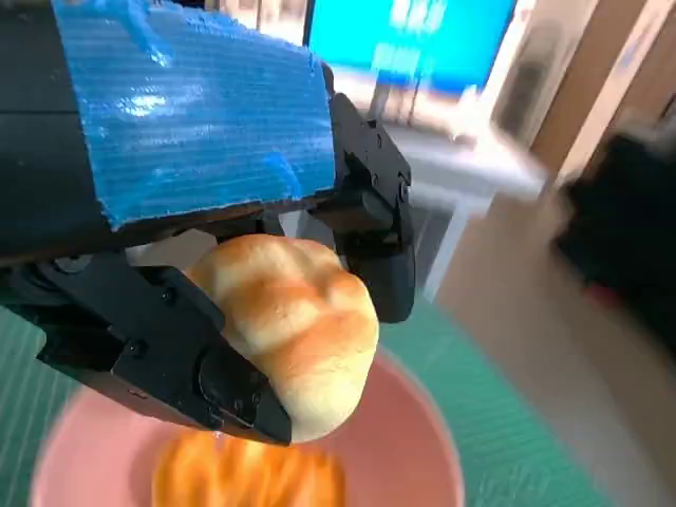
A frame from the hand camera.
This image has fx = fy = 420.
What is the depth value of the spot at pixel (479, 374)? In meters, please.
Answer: 0.434 meters.
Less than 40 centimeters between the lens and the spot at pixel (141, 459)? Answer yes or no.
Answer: Yes
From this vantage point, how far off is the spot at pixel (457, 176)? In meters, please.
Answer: Close to 0.971 meters.
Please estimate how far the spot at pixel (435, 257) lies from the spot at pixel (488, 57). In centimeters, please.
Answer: 63.4 centimeters
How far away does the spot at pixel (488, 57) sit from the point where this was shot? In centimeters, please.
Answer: The depth is 119.5 centimeters.
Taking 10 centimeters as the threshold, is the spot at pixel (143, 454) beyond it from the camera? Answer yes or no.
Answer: Yes
